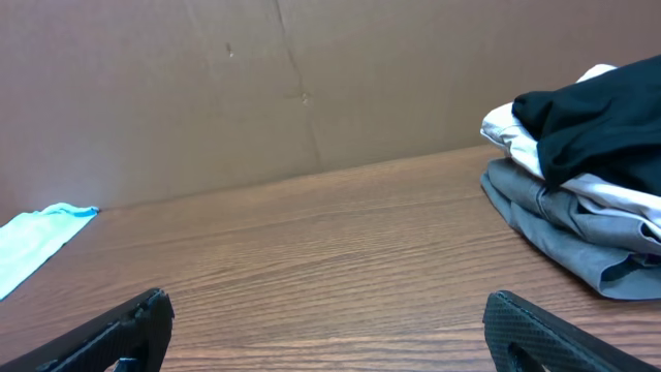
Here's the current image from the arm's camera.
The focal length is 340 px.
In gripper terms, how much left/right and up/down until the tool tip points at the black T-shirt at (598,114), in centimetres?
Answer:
25.8 to the right; 0.1 up
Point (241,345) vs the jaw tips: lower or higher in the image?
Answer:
lower
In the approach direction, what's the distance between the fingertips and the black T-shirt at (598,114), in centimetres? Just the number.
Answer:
24.8
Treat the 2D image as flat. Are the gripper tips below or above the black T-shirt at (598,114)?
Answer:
below
